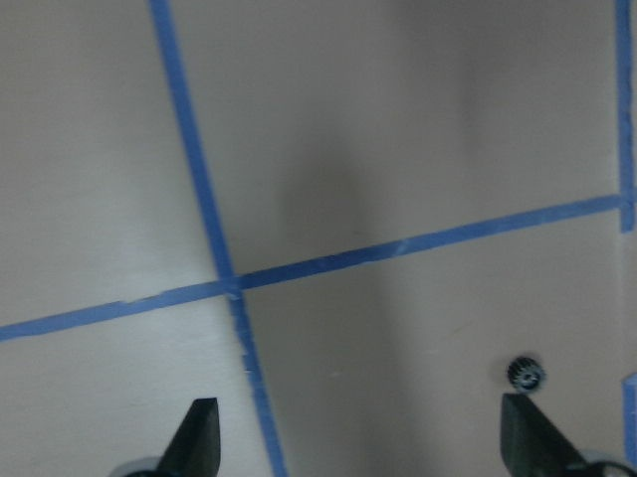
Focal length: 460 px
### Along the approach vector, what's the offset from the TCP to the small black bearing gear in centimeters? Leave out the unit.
13.1

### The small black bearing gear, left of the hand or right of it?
right

